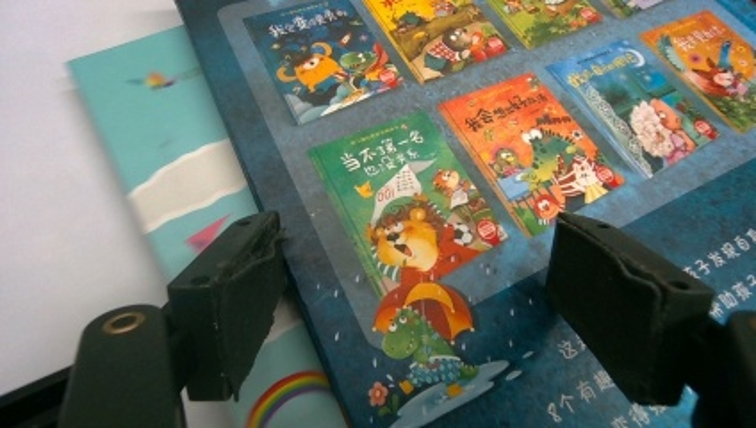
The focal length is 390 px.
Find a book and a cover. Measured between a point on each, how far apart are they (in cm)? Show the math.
Book: pixel (546, 170), depth ≈ 10.9 cm
Cover: pixel (655, 125), depth ≈ 12.5 cm
Difference in the image plane ≈ 4.6 cm
Depth difference = 12.5 - 10.9 = 1.6 cm
Straight-line distance = √(difference in the image plane² + depth difference²) = √(4.6² + 1.6²) = 4.9 cm
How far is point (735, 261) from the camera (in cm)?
10.3
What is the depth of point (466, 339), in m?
0.088
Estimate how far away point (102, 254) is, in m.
0.115
